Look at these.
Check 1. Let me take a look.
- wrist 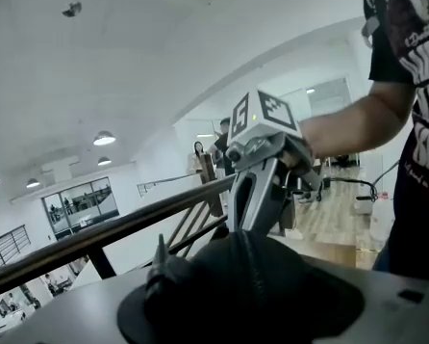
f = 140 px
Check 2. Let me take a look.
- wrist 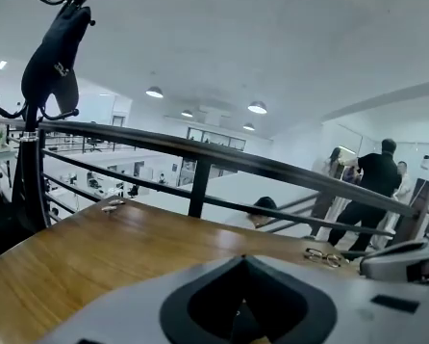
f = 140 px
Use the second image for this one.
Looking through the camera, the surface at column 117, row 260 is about 0.3 meters away.
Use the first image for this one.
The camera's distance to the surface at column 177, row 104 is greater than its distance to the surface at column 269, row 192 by 2.6 meters.
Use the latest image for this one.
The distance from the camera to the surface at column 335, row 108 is 1.9 meters.
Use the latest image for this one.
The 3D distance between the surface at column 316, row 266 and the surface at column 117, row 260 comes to 0.6 meters.
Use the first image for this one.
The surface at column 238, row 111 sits 0.2 meters from the camera.
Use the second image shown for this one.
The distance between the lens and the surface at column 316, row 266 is 0.3 meters.
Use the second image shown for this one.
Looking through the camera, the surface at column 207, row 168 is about 0.6 meters away.
